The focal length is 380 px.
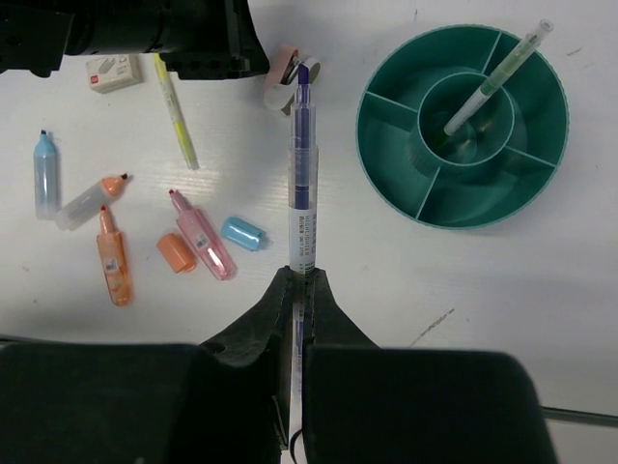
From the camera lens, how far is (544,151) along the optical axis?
287 millimetres

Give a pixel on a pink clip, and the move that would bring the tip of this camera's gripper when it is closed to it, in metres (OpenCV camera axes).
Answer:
(281,79), offset (-0.029, -0.164, 0.216)

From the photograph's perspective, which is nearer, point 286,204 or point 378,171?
point 378,171

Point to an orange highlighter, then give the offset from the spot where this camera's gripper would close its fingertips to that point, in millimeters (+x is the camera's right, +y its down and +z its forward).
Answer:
[114,259], offset (-219, 14, 268)

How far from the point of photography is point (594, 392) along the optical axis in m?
0.351

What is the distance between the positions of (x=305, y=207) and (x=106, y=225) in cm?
37.4

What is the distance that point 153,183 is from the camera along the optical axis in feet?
1.374

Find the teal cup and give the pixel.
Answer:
(367, 145)

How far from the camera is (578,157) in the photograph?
0.346 meters

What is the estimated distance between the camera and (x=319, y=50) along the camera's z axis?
0.383 metres

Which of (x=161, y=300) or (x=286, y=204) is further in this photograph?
(x=161, y=300)

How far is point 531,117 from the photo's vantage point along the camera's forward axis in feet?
1.013

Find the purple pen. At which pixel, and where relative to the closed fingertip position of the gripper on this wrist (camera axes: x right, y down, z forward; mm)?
(302, 184), offset (1, -34, -22)

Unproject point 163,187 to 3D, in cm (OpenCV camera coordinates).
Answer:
(-17.0, -4.7, 41.7)

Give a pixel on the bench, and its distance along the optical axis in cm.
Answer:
(463,280), 36.6 cm

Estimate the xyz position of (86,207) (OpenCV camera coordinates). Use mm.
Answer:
(-260, -25, 422)

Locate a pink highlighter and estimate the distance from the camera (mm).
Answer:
(205, 240), 398 mm

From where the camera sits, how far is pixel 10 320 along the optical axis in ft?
1.504

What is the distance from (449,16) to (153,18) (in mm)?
272

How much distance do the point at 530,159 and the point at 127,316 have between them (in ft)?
1.408

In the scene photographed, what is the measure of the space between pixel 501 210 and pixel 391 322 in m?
0.155

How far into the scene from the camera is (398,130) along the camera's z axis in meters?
0.346
